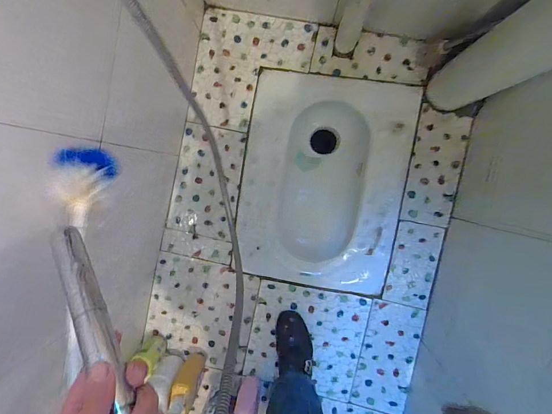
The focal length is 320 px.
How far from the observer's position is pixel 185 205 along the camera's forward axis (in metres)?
0.889

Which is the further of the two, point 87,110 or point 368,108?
point 368,108

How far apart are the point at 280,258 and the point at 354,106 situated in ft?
1.578

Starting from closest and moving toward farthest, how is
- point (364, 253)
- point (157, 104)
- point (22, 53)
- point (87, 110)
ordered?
point (22, 53) < point (87, 110) < point (157, 104) < point (364, 253)

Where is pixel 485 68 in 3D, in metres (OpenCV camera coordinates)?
(0.429, -0.286, 0.707)

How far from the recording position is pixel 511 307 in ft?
1.975

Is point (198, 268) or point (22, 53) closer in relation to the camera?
point (22, 53)

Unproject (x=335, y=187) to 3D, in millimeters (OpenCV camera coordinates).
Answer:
(166, -57, 947)

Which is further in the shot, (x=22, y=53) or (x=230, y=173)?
(x=230, y=173)

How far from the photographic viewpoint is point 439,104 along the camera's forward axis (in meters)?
0.804

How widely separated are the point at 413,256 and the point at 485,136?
331 mm

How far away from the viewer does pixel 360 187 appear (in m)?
0.894

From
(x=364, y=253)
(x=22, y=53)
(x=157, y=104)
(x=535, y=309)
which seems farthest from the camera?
(x=364, y=253)

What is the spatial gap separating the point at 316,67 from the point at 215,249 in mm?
553

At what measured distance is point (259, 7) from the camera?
2.716ft

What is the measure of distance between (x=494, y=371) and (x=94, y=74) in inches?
35.04

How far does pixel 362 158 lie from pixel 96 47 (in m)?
0.682

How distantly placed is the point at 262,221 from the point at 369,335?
423 mm

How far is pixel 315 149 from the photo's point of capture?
101.4 cm

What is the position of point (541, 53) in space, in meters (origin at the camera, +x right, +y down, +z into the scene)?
(0.471, -0.274, 0.618)

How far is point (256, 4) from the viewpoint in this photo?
82.6 cm

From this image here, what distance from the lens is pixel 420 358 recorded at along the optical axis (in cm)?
89.6

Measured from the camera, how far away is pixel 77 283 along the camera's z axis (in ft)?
0.896
